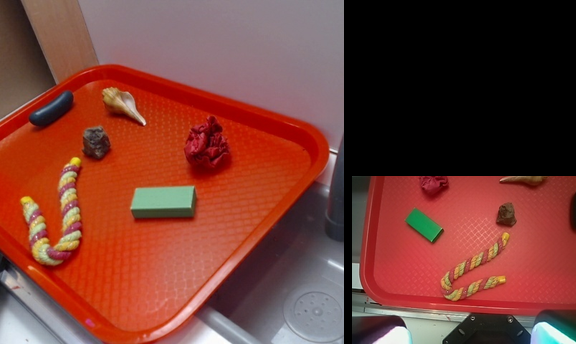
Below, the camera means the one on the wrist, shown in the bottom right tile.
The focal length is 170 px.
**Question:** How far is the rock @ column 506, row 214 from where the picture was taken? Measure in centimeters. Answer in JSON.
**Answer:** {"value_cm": 26.4}

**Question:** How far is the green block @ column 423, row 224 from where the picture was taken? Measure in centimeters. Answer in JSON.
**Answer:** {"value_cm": 27.7}

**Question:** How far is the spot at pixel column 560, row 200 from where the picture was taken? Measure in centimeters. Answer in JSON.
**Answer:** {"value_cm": 28.7}

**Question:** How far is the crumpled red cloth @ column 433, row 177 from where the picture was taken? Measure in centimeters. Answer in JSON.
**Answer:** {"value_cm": 27.0}

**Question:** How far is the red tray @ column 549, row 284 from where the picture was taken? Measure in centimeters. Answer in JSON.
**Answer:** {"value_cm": 27.1}

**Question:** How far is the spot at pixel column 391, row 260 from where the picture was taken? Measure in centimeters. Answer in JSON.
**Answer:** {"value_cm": 28.1}

